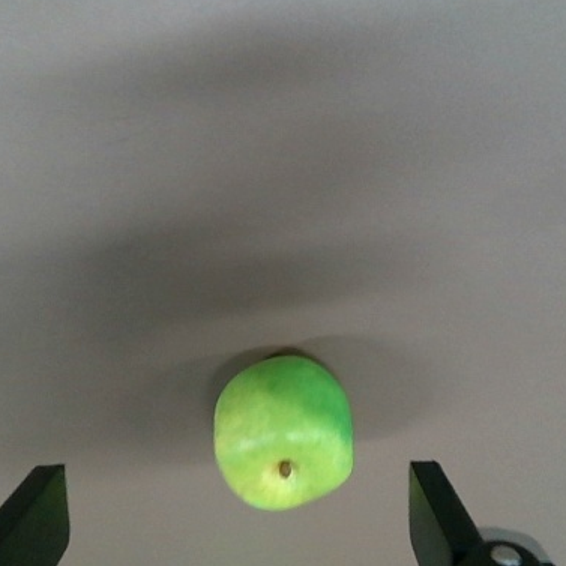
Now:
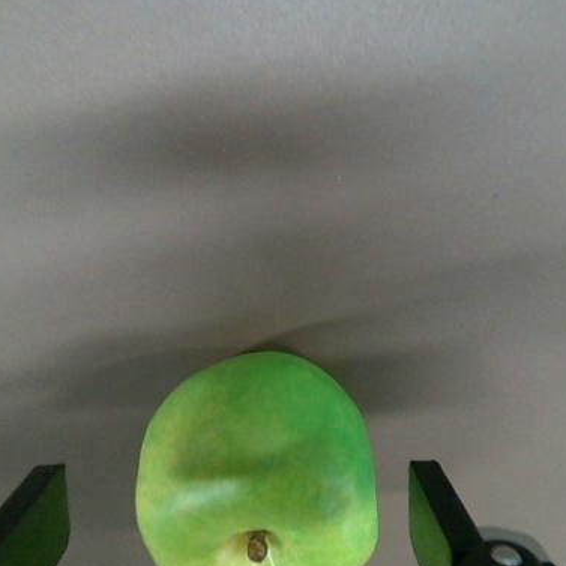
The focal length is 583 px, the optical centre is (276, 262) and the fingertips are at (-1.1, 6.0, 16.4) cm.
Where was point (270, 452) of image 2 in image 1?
[293, 419]
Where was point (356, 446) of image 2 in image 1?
[341, 414]
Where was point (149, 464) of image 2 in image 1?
[223, 424]
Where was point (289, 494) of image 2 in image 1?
[303, 441]
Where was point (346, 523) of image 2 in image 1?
[335, 456]
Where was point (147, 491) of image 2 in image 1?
[223, 439]
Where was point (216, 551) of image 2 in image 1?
[262, 472]
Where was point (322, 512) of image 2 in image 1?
[322, 450]
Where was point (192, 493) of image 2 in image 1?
[250, 440]
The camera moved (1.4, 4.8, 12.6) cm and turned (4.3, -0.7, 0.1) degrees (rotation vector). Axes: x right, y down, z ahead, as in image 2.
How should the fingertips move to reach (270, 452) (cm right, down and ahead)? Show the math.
In image 1: (293, 419)
Lens distortion: small
Without the rotation = (293, 419) rotated by (-4.3, 0.7, -0.1) degrees = (301, 467)
Disparity in x = 301 - 270 = 31 px
Pixels from centre = 301 - 276 = 25 px
Depth = (focal length * move right - pixels from centre * move ahead) / disparity = (583 * 1.4 - 25 * 12.6) / 31 = (816.2 - 315) / 31 = 501.2 / 31 = 16.2 cm
Right of the camera = (x - centre x) * depth / focal length = (270 - 276) * 16.2 / 583 = -0.2 cm
Down from the camera = (y - centre y) * depth / focal length = (452 - 262) * 16.2 / 583 = 5.3 cm
From the fingertips = (right, down, depth) - fingertips = (-0.2, 5.3, 16.2) - (-1.1, 6.0, 16.4) = (0.9, -0.7, -0.2) cm
Between the fingers? yes
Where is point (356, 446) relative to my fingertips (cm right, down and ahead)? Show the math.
In image 1: (341, 414)
Lens distortion: small
Without the rotation = (341, 414) rotated by (-4.3, 0.7, -0.1) degrees = (350, 462)
Disparity in y = 462 - 446 = 16 px
Pixels from centre = 462 - 262 = 200 px
Depth = (focal length * move down - pixels from centre * move ahead) / disparity = (583 * 4.8 - 200 * 12.6) / 16 = (2798.4 - 2520) / 16 = 278.4 / 16 = 17.4 cm
Right of the camera = (x - centre x) * depth / focal length = (356 - 276) * 17.4 / 583 = 2.4 cm
Down from the camera = (y - centre y) * depth / focal length = (446 - 262) * 17.4 / 583 = 5.5 cm
From the fingertips = (right, down, depth) - fingertips = (2.4, 5.5, 17.4) - (-1.1, 6.0, 16.4) = (3.5, -0.5, 1.0) cm
Between the fingers? maybe
